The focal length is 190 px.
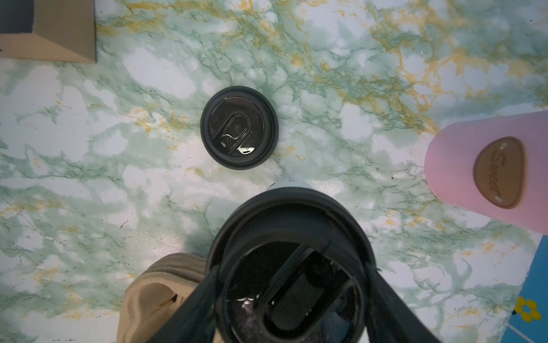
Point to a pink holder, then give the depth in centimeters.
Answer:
(486, 175), 18.1 centimeters

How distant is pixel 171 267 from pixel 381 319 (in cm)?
18.4

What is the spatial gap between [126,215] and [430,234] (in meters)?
0.399

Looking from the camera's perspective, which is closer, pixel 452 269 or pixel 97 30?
pixel 97 30

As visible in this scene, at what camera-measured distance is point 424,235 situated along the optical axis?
26.6cm

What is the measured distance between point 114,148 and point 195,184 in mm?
100

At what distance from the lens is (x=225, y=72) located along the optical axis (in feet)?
0.754

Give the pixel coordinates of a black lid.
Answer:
(289, 267)

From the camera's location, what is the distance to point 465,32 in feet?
0.824

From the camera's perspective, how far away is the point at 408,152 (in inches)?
10.06

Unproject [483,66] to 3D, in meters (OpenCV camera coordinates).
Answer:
(0.267, -0.127, 0.257)

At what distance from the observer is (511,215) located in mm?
175

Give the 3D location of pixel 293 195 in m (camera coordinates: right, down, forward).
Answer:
(0.004, 0.012, 0.092)

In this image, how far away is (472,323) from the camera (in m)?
0.283

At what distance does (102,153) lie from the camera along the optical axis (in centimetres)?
22.6

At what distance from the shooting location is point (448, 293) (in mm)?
276

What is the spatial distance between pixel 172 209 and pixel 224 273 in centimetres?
19.2

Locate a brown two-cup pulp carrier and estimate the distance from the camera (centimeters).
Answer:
(154, 291), 18.5 centimeters

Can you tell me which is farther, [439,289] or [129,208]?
[439,289]

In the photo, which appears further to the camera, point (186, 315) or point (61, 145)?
point (61, 145)
